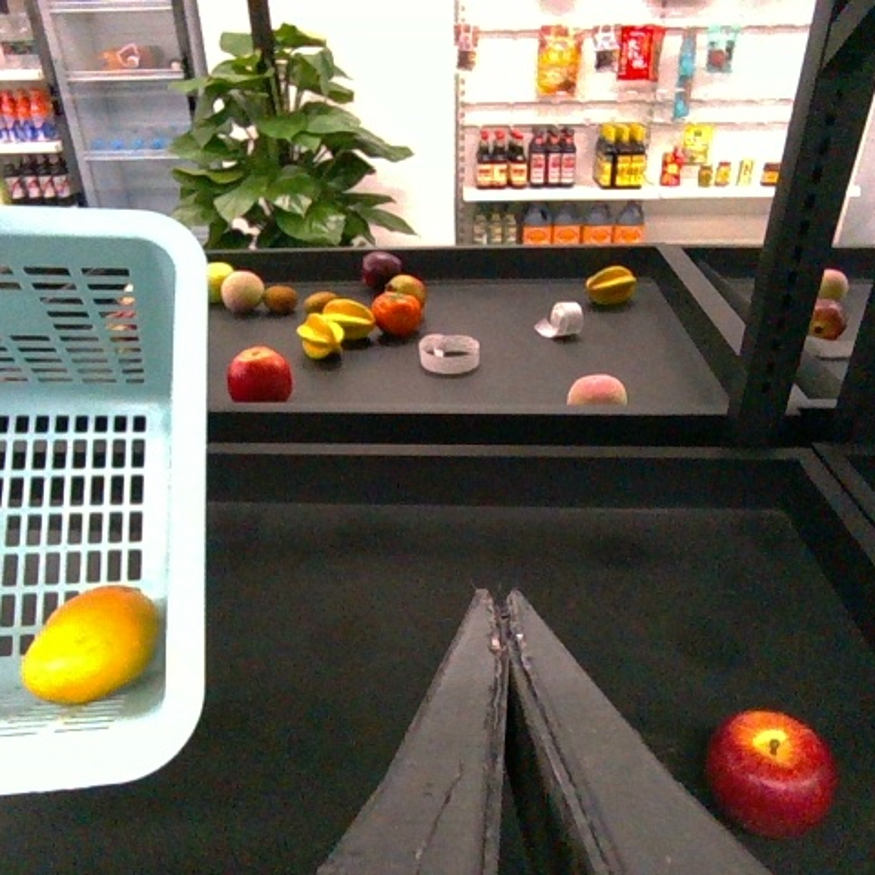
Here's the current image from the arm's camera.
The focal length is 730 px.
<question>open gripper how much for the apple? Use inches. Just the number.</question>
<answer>3</answer>
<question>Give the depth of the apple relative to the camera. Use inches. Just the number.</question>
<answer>19</answer>
